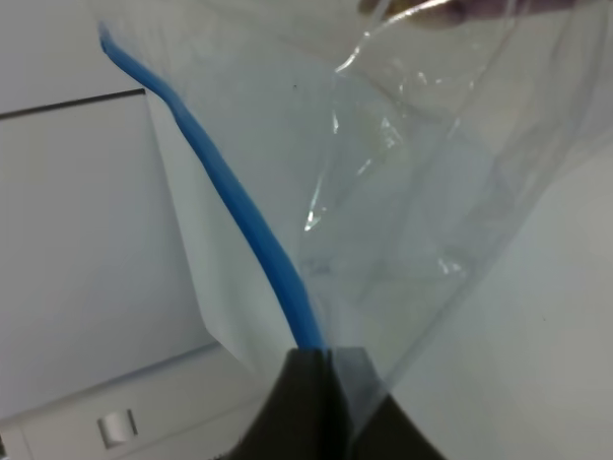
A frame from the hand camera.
For the spot at (29, 27) and the spot at (597, 397), whose distance to the camera is larger? Use a full sentence.
=> Seen from the camera, of the spot at (29, 27) and the spot at (597, 397) the further one is the spot at (29, 27).
Straight-line distance, the spot at (447, 191) to the spot at (194, 329)? Use a full sentence.
=> The spot at (194, 329) lies at a distance from the spot at (447, 191) of about 19.6 inches.
What is the depth value of the spot at (447, 191)? Use a full sentence.
=> The range from the camera to the spot at (447, 191) is 11.8 inches.
For this image, determine the depth of the spot at (194, 329). Use a full sentence.
=> The spot at (194, 329) has a depth from the camera of 28.8 inches.
